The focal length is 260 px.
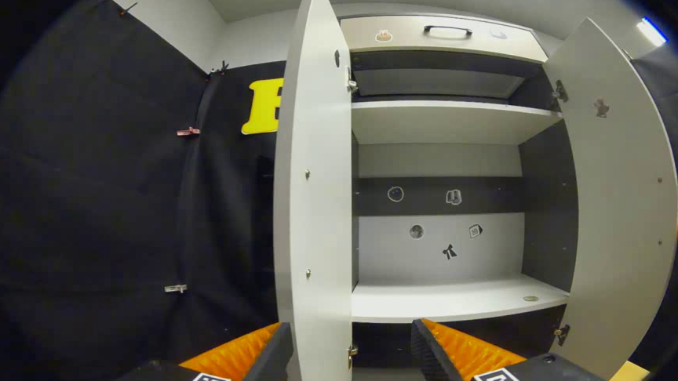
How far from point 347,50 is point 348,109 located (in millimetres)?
177

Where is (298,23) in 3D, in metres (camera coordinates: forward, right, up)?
(0.215, -0.046, 0.209)

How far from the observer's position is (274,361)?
0.099 meters

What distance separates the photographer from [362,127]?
0.590m

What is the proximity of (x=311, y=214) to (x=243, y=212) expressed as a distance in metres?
0.776

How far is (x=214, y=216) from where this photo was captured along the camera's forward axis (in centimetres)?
88.0

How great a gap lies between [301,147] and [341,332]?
283 millimetres

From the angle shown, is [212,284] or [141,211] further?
[212,284]

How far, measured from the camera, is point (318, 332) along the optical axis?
7.95 inches

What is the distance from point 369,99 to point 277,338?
2.425 ft

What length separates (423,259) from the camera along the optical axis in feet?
2.134

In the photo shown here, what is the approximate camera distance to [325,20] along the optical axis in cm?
29.0

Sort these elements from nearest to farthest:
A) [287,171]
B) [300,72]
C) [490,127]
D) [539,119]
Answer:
[287,171], [300,72], [539,119], [490,127]

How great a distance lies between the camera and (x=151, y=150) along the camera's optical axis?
676 mm

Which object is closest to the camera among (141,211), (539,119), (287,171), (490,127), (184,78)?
(287,171)

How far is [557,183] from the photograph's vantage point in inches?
16.58

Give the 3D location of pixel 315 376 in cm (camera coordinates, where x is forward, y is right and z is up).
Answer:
(17.8, -2.5, -20.2)

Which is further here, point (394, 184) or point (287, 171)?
point (394, 184)

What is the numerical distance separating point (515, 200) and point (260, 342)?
749 mm

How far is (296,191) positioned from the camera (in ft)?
0.604

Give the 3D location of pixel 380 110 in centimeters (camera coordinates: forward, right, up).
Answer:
(49.3, 8.4, 19.1)

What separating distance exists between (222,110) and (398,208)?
85.1cm

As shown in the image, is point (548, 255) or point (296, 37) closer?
point (296, 37)
